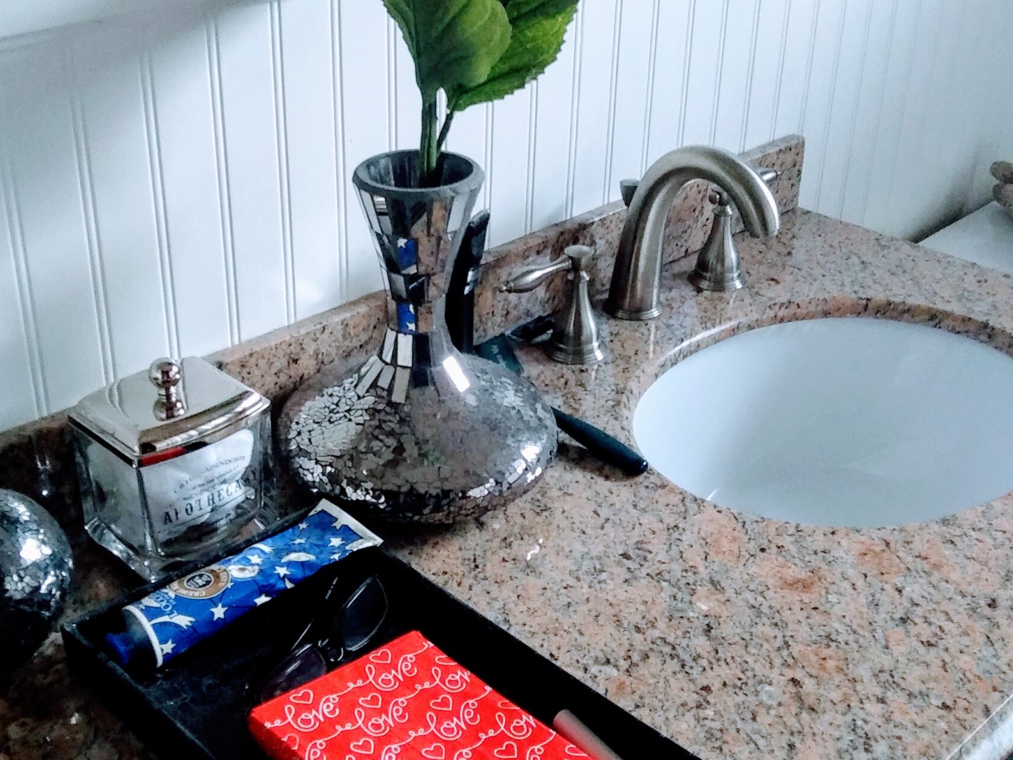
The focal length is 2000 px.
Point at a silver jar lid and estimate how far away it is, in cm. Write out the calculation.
Position in the image: (167, 410)
Edge pixels: (73, 424), (266, 398)
Apparent size = √((266 - 73)² + (424 - 398)²) = 195 px
Real size ≈ 12.4 cm
Distance = focal length × real size / apparent size = 2000 × 12.4 / 195 = 127.2 cm
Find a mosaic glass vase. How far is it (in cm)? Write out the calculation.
Position in the image: (419, 377)
Edge pixels: (413, 151), (419, 520)
Apparent size = √((419 - 413)² + (520 - 151)²) = 369 px
Real size ≈ 24.9 cm
Distance = focal length × real size / apparent size = 2000 × 24.9 / 369 = 135.0 cm
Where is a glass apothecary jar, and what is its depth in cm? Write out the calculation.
Position in the image: (173, 465)
Edge pixels: (144, 577), (201, 360)
Apparent size = √((201 - 144)² + (577 - 360)²) = 224 px
Real size ≈ 14.4 cm
Distance = focal length × real size / apparent size = 2000 × 14.4 / 224 = 128.6 cm
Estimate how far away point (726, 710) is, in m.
1.202
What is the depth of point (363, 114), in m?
1.452
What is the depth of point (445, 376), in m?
1.366
